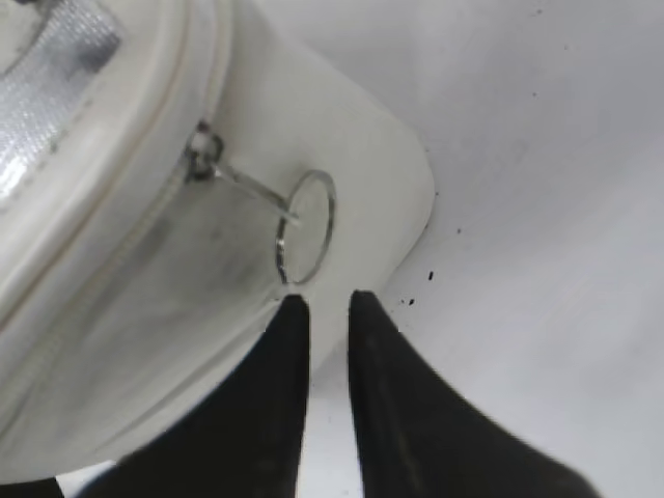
(1) Distance of point x=493, y=105 from the lens? Round it. Tell me briefly.
Solution: Close to 0.19 meters.
(2) Distance of point x=524, y=323 from the lens? Round it. Tell me briefly.
Solution: Close to 0.16 meters.
(3) Distance of point x=588, y=21 from the lens? Round it. Tell me briefly.
Solution: Close to 0.18 meters.
(4) Distance of point x=586, y=353 from the lens? Round it. Tell me briefly.
Solution: Close to 0.16 meters.
(5) Distance of point x=443, y=281 from the lens? Round it. Tell me briefly.
Solution: Close to 0.18 meters.
(6) Distance of point x=545, y=426 from the lens? Round it. Tell me briefly.
Solution: Close to 0.16 meters.
